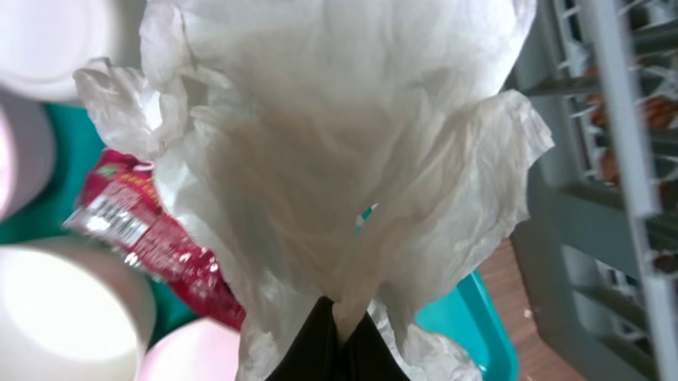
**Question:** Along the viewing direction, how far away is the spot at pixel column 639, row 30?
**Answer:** Around 19.6 cm.

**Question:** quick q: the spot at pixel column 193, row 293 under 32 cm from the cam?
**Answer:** Yep.

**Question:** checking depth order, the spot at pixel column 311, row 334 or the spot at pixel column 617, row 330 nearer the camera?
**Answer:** The spot at pixel column 311, row 334.

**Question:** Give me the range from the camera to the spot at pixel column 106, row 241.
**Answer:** Around 20.6 cm.

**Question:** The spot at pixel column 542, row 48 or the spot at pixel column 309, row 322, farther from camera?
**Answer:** The spot at pixel column 542, row 48.

